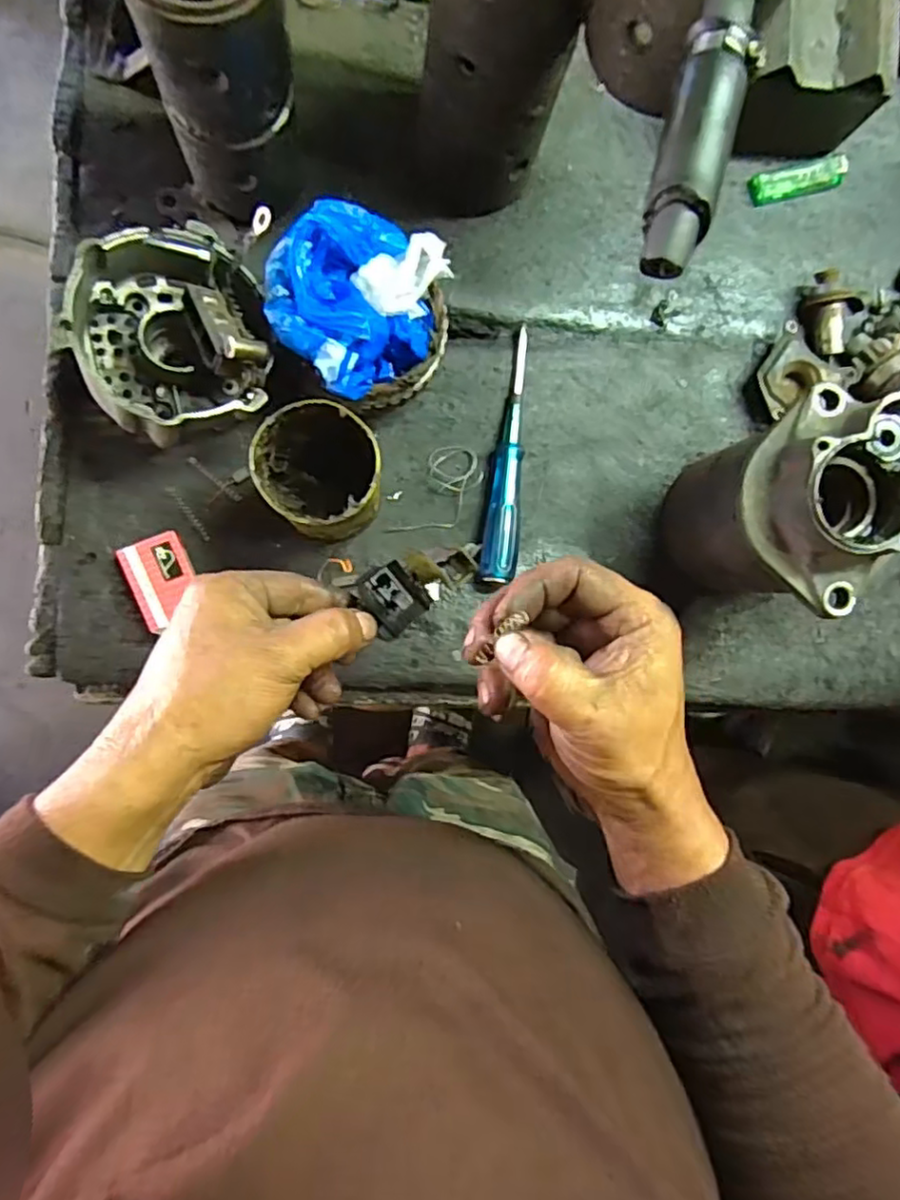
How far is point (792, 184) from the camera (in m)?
0.524
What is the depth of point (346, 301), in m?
0.406
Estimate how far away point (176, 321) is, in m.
0.395
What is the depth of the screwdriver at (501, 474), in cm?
50.2
